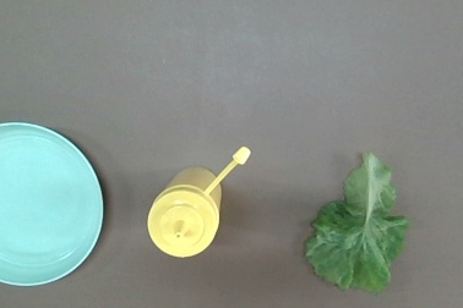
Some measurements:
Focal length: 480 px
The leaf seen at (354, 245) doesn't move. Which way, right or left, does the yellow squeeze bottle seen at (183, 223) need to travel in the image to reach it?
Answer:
right
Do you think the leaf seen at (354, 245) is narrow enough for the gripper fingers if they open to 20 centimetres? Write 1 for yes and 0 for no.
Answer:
1
